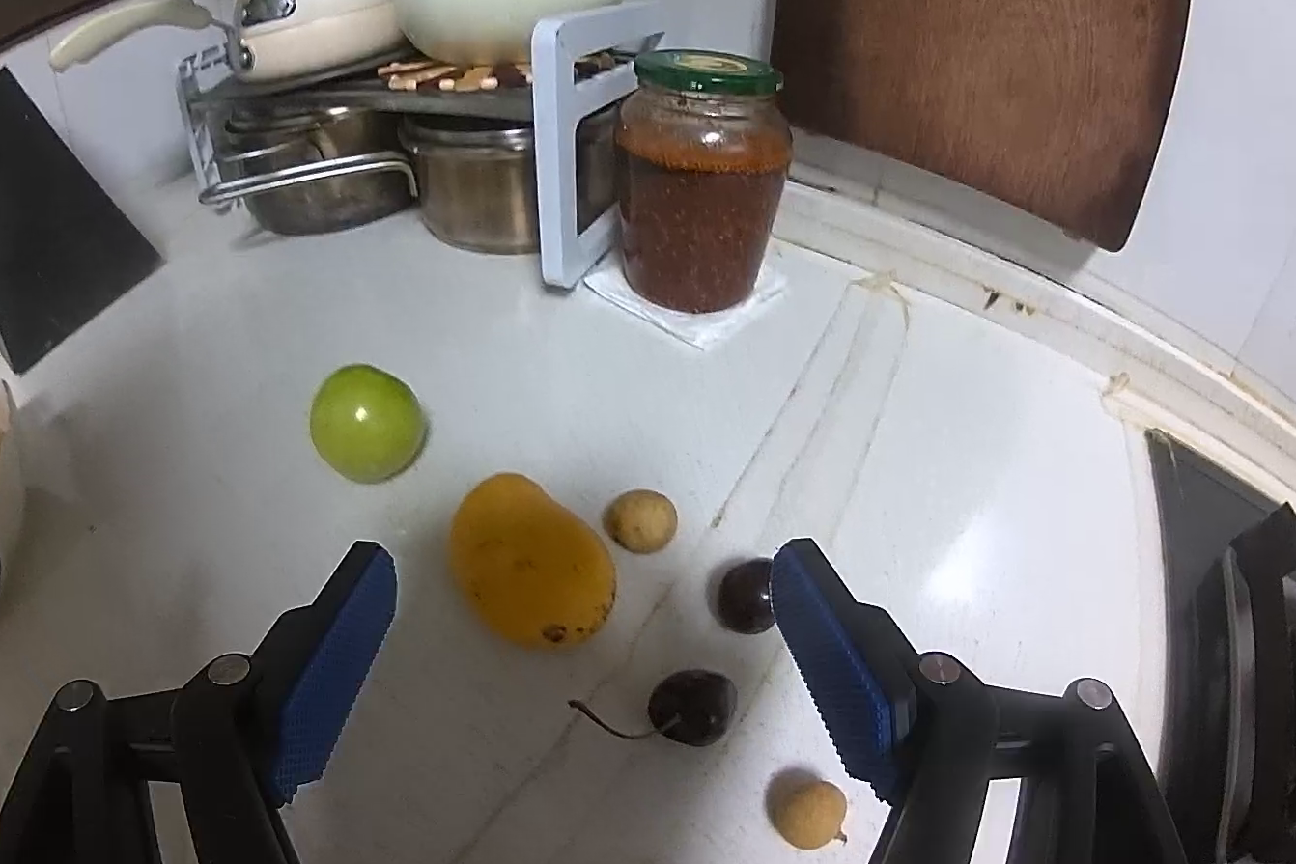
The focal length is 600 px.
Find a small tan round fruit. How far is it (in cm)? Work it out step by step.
Location: (639, 521)
Edges: (618, 544), (666, 496)
Apparent span = √((666 − 618)² + (544 − 496)²) = 68 px
Physical span ≈ 2.6 cm
Depth = focal length × physical span ÷ apparent span = 600 × 2.6 ÷ 68 = 22.9 cm
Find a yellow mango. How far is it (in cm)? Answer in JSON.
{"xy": [532, 569], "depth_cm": 18.4}
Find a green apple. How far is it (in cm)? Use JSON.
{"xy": [366, 416], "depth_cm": 23.6}
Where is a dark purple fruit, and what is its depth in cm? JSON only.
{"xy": [746, 582], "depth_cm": 19.8}
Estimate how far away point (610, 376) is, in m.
0.318
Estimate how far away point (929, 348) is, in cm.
33.6
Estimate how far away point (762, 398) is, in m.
0.304
